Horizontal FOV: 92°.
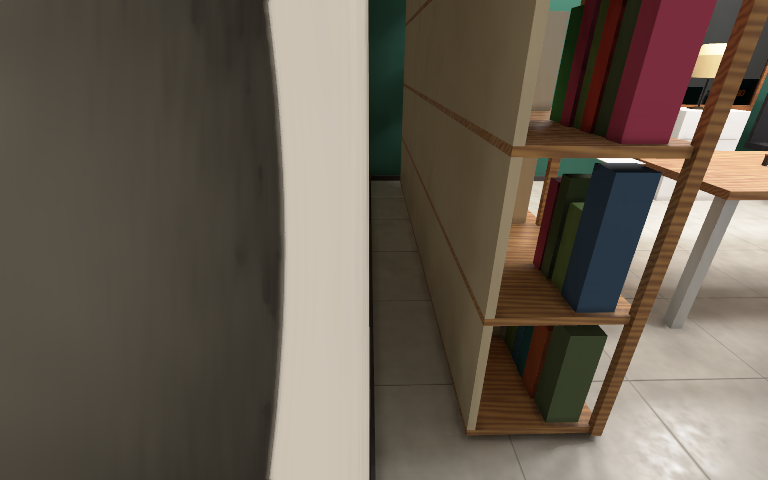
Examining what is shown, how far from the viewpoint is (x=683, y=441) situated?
4.311 feet

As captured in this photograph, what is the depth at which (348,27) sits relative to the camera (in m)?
0.081

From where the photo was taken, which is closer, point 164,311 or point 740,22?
point 164,311

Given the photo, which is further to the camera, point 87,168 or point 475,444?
point 475,444

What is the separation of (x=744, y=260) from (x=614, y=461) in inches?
88.53

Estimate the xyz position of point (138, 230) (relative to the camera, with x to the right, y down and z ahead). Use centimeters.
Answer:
(-9.0, -0.3, 13.5)

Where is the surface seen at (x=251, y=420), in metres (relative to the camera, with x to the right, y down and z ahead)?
(-0.094, 0.128, 0.263)

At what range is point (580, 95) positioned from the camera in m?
1.082

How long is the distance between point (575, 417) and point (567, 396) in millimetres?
118

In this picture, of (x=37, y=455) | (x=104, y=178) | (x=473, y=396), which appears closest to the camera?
(x=37, y=455)

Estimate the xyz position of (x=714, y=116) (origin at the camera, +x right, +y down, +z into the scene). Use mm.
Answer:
(750, -280, 838)

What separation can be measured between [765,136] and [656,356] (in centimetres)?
376.1

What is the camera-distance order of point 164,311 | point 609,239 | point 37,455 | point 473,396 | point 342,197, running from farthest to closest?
1. point 473,396
2. point 609,239
3. point 164,311
4. point 37,455
5. point 342,197

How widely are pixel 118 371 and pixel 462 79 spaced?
1.405 m

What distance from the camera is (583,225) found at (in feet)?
3.498

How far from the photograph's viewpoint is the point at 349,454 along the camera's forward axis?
3.09 inches

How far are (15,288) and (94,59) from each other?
0.072 meters

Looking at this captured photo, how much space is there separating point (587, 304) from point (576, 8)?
88.6 centimetres

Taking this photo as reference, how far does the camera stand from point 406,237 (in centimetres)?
282.4

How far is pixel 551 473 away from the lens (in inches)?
47.42

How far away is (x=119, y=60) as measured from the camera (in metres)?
0.125

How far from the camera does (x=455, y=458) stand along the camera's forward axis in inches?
49.05

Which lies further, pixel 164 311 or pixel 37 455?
pixel 164 311
